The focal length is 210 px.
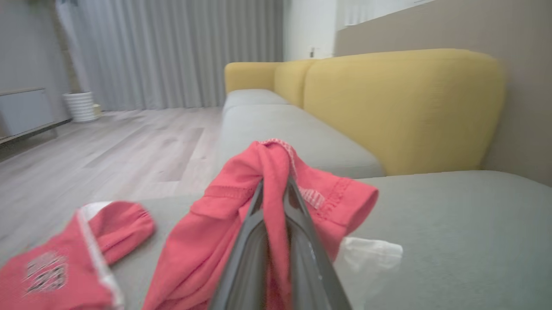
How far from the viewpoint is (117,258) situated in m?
0.281

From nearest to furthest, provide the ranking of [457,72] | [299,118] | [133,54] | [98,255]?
[98,255] < [457,72] < [299,118] < [133,54]

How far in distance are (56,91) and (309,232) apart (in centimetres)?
372.6

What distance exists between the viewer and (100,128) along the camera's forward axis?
2.373 metres

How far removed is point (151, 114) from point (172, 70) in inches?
32.42

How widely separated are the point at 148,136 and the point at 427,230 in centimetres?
236.4

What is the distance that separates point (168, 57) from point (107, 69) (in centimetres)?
95.1

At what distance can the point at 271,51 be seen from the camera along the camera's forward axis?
11.472ft

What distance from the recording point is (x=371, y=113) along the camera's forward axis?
81.3 centimetres

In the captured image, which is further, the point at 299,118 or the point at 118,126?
the point at 118,126

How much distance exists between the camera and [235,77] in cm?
271.1

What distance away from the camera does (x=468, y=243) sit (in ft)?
0.986

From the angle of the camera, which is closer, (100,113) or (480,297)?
(480,297)

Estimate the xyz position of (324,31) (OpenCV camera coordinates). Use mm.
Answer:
(444, -1211, 1881)

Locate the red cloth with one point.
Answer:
(224, 232)

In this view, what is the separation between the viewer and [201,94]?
11.601 ft

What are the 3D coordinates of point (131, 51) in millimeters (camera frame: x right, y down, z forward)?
(-2185, -1710, 3097)

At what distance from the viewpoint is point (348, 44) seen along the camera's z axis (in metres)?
1.544
